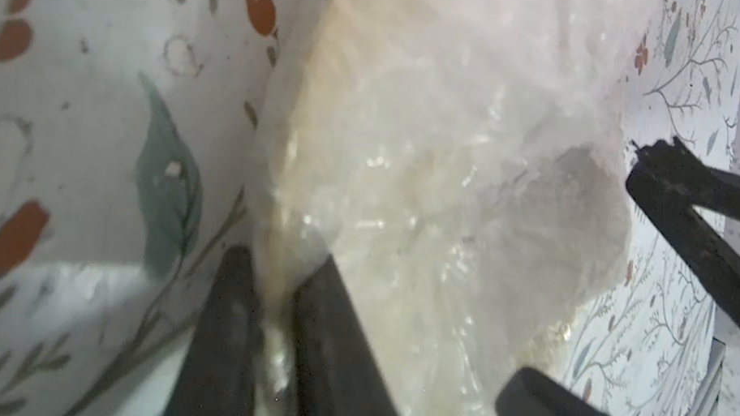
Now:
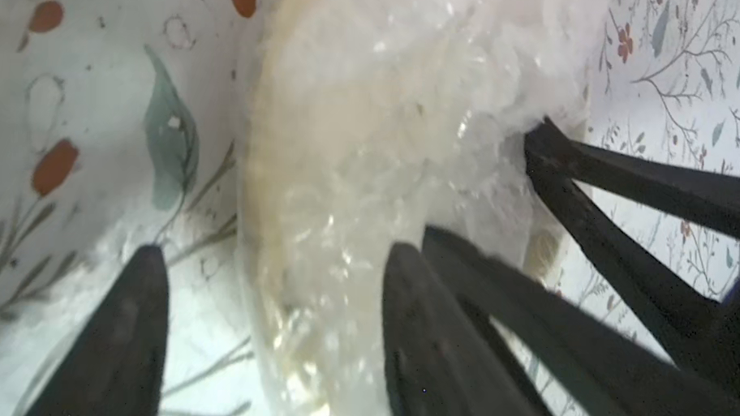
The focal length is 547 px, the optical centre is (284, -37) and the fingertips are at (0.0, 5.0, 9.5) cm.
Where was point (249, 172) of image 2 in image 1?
[266, 231]
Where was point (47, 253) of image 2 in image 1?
[4, 350]
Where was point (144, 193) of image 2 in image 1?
[132, 261]
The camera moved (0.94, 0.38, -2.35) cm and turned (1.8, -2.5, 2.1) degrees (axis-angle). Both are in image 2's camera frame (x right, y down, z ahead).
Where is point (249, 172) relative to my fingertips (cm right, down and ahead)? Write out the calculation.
In image 1: (266, 231)
Lens distortion: small
Without the rotation = (266, 231) rotated by (-1.8, 2.5, -2.1) degrees = (300, 253)
Parallax in y = 253 - 172 = 81 px
Pixels from centre = 253 - (-37) = 290 px
Depth = (focal length · move down - pixels from centre · move ahead) / parallax = (547 · 0.38 - 290 · (-2.35)) / 81 = (207.86 - (-681.5)) / 81 = 889.36 / 81 = 11.0 cm
Right of the camera ≈ -0.7 cm
Down from the camera ≈ 3.9 cm
From the fingertips = (right, down, depth) - fingertips = (-0.7, 3.9, 11.0) - (0.0, 5.0, 9.5) = (-0.7, -1.1, 1.5) cm
Between the fingers? no
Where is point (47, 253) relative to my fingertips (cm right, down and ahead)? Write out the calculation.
In image 1: (4, 350)
Lens distortion: small
Without the rotation = (4, 350) rotated by (-1.8, 2.5, -2.1) degrees = (42, 378)
Parallax in y = 378 - 253 = 125 px
Pixels from centre = 378 - (-37) = 415 px
Depth = (focal length · move down - pixels from centre · move ahead) / parallax = (547 · 0.38 - 415 · (-2.35)) / 125 = (207.86 - (-975.25)) / 125 = 1183.11 / 125 = 9.5 cm
Right of the camera ≈ -4.1 cm
Down from the camera ≈ 4.7 cm
From the fingertips = (right, down, depth) - fingertips = (-4.1, 4.7, 9.5) - (0.0, 5.0, 9.5) = (-4.1, -0.3, 0.0) cm
Between the fingers? maybe
